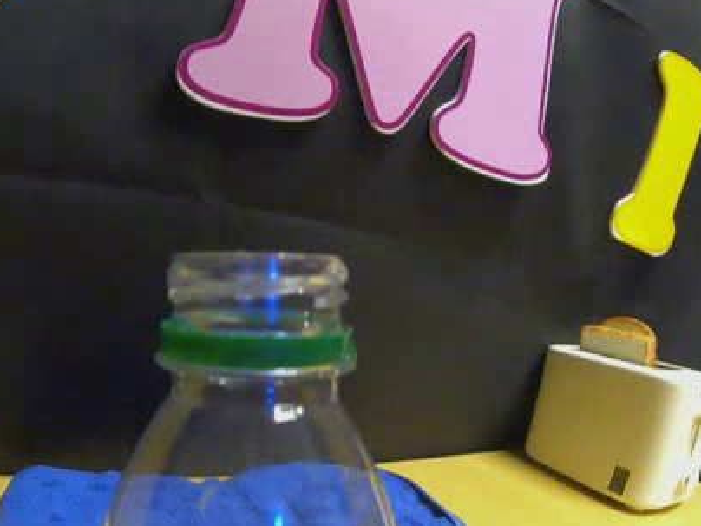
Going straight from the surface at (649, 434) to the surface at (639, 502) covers 0.08 m.
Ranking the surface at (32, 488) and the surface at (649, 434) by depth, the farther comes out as the surface at (649, 434).
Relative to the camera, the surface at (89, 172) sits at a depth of 0.35 m.
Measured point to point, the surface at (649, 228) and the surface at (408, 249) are 0.35 m apart.
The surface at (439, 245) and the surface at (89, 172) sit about 0.30 m from each other.
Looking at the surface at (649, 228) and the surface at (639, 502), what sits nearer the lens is the surface at (639, 502).
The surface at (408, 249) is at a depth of 0.49 m.
